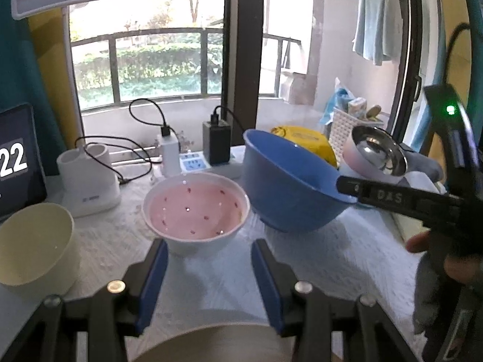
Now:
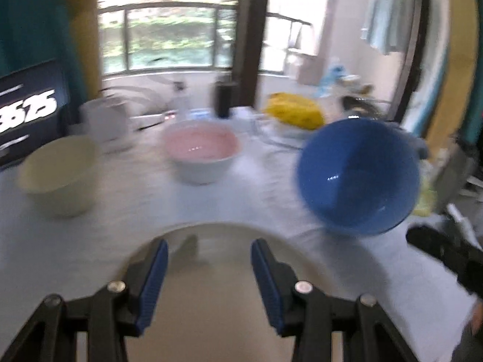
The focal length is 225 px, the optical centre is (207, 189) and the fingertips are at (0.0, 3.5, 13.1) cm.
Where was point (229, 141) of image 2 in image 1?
[230, 201]
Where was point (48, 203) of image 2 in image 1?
[23, 291]
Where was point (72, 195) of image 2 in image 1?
[49, 278]
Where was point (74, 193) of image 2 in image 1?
[52, 276]
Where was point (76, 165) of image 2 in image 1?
[50, 248]
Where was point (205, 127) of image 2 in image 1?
[199, 183]
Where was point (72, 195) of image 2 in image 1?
[50, 278]
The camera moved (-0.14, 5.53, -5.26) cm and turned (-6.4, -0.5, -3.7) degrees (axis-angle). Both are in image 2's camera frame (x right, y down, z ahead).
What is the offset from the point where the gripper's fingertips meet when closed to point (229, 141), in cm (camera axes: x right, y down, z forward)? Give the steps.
In image 1: (230, 201)
Lens distortion: small
Corrected for the turn = (230, 201) rotated by (6.4, 0.5, 3.7) degrees = (232, 177)
Shift in y = 177 - 141 = 36 px
Pixels from centre = 177 - 189 = -12 px
Depth = (focal length · move down - pixels from centre · move ahead) / shift = (225 · 5.53 - (-12) · (-5.26)) / 36 = (1244.25 - 63.12) / 36 = 1181.13 / 36 = 32.8 cm
Right of the camera ≈ 3.4 cm
Down from the camera ≈ -7.1 cm
Offset = (right, down, depth) - fingertips = (3.4, -7.1, 32.8) - (0.0, 3.5, 13.1) = (3.4, -10.6, 19.7) cm
Would closing now pinch that exact spot? no
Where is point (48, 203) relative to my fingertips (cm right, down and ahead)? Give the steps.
In image 1: (23, 291)
Lens distortion: too large to triangulate
Estimated depth ≈ 20.9 cm
Right of the camera ≈ -18.1 cm
Down from the camera ≈ 1.7 cm
Offset = (right, down, depth) - fingertips = (-18.1, 1.7, 20.9) - (0.0, 3.5, 13.1) = (-18.1, -1.8, 7.8) cm
Would closing now pinch that exact spot? no
